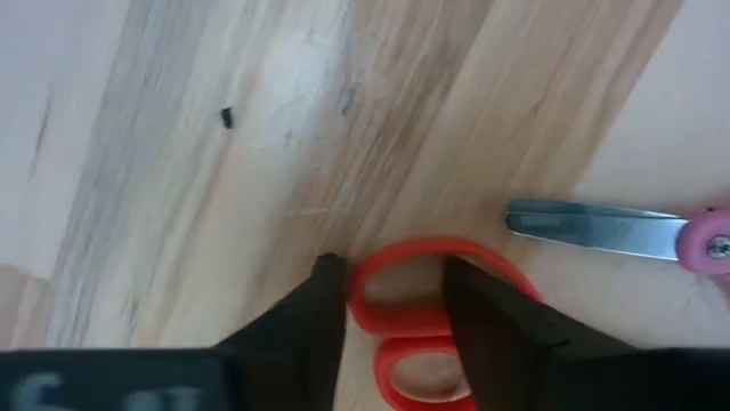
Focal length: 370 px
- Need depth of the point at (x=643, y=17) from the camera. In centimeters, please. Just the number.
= 9.0
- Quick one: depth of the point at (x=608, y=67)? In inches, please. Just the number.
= 3.7
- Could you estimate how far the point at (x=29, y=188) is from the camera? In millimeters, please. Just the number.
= 106
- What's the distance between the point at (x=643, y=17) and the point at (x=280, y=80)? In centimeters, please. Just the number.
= 9.3
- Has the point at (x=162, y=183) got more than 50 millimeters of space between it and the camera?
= Yep
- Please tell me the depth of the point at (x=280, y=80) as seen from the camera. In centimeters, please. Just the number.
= 9.7
